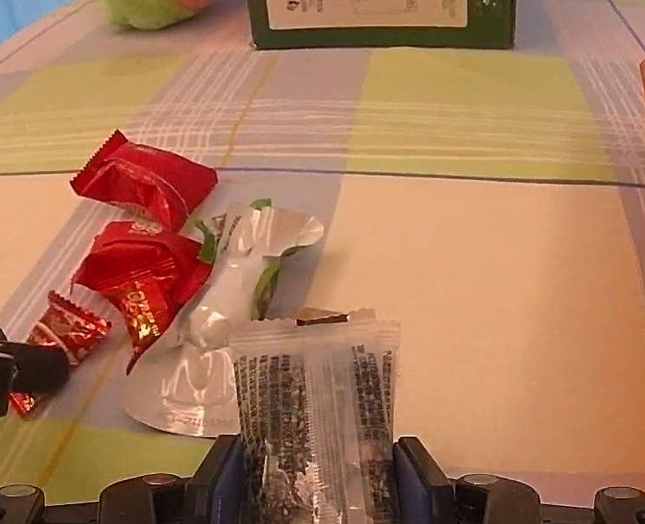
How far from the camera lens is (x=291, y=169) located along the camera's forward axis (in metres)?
0.351

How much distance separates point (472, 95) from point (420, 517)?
1.133 ft

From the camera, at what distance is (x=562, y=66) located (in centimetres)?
43.0

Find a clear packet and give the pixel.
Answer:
(314, 441)

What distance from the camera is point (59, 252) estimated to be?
31.6 centimetres

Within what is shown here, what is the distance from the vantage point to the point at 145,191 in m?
0.315

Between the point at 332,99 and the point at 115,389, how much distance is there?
0.244m

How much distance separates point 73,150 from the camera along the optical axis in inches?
15.70

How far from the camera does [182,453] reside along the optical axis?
0.218 meters

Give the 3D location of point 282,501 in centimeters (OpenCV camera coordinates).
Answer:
(-0.8, 5.0, 12.8)

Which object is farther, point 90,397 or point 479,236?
point 479,236

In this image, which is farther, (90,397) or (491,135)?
(491,135)

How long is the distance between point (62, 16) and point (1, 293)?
499mm

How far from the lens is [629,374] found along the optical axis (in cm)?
22.4

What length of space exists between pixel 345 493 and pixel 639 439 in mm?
130

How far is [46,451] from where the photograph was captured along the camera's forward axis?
22.2 centimetres

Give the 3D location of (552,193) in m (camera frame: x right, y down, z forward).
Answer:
(0.117, -0.036, 0.314)

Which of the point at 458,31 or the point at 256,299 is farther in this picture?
the point at 458,31
